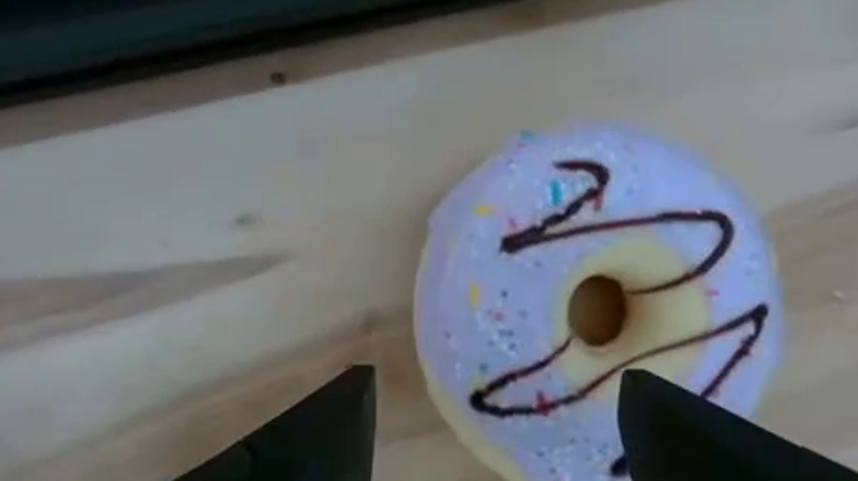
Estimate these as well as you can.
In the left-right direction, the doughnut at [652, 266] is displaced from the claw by 3 cm right.
